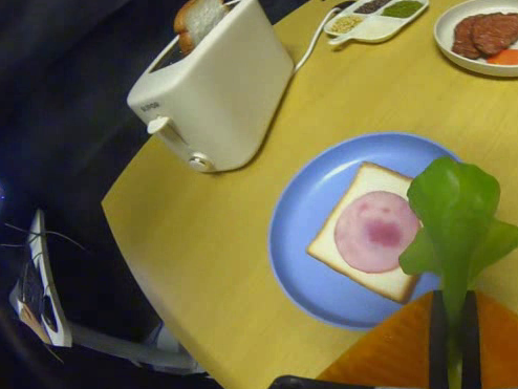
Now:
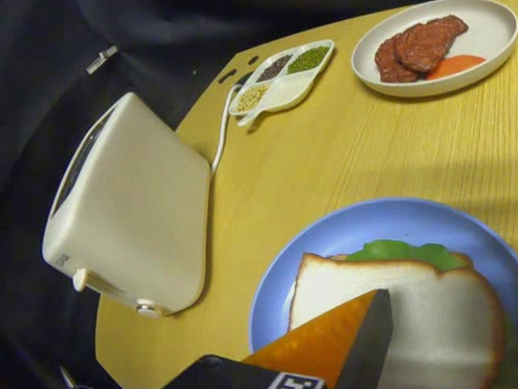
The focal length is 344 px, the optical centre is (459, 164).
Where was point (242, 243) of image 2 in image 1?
[294, 138]
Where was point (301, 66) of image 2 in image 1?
[395, 12]
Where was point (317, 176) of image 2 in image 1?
[373, 107]
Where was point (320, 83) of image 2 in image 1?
[404, 32]
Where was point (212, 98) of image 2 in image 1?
[311, 10]
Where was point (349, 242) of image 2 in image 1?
[383, 158]
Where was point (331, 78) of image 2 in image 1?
[415, 31]
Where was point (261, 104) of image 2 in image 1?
[352, 32]
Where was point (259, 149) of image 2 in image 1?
[338, 66]
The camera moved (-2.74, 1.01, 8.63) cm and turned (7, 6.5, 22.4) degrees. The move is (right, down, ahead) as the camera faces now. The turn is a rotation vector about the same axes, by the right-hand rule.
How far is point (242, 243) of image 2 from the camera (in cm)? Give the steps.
Match in image 1: (294, 138)
Lens distortion: too large to triangulate
Estimated depth: about 28.1 cm
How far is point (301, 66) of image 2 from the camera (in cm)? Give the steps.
Match in image 1: (395, 12)
Lens distortion: too large to triangulate
Estimated depth: about 44.8 cm
